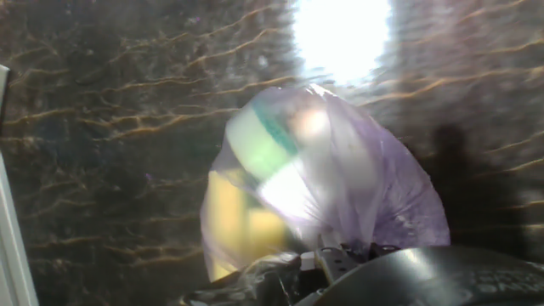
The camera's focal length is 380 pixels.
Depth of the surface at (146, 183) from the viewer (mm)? 422
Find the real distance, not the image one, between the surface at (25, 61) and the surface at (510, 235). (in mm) 531
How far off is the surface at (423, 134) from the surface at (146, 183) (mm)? 292
